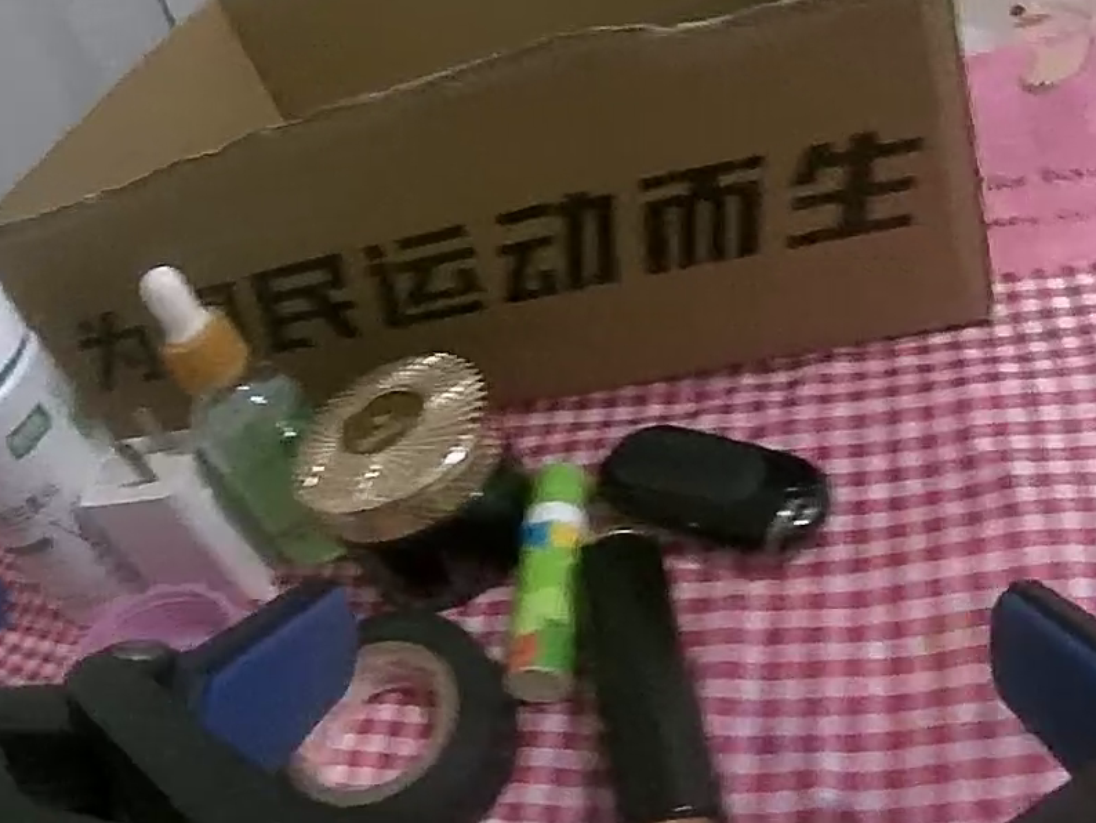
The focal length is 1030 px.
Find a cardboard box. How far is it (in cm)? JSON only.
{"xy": [643, 113], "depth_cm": 24.3}
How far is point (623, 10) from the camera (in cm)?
44.2
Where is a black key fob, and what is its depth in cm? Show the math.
Position in the image: (759, 499)
Edges: (702, 539), (727, 438)
Span in pixels = √((727 − 702)² + (539 − 438)²) = 104 px
True span ≈ 2.6 cm
Distance from the camera = focal length × true span ÷ span in pixels = 1030 × 2.6 ÷ 104 = 25.8 cm
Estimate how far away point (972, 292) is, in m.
0.274
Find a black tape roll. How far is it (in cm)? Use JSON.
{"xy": [429, 805], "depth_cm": 20.3}
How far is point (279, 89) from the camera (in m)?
0.476
